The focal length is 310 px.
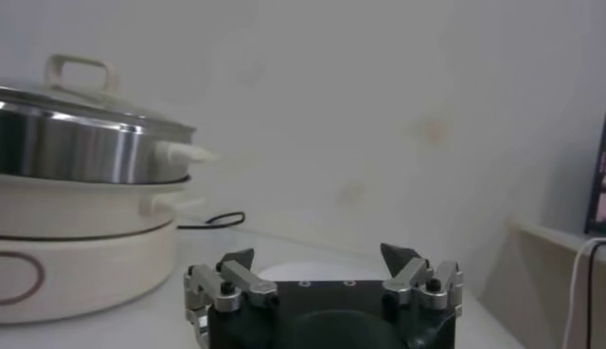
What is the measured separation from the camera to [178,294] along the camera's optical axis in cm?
41.7

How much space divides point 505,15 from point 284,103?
0.534m

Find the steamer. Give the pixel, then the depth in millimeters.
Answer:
[76,152], 285 millimeters

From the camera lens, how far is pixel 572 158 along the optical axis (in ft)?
2.331

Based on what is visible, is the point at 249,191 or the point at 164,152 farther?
the point at 249,191

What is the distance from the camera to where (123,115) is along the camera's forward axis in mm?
312

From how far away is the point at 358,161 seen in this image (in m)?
0.741

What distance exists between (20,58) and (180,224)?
58.4cm

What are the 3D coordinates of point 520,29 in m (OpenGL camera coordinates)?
(0.482, 0.337, -0.692)

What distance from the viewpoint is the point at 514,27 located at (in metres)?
0.693

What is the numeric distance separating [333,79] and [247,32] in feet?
0.766

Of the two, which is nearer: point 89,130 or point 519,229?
point 89,130

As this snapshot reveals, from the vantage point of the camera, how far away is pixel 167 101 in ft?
2.485

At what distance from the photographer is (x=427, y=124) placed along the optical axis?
72.3 cm

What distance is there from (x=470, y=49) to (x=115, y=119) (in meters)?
0.726

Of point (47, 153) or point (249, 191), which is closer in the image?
point (47, 153)

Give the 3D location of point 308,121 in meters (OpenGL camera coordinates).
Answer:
(0.006, 0.139, -0.743)

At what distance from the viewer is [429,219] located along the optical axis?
0.740 meters
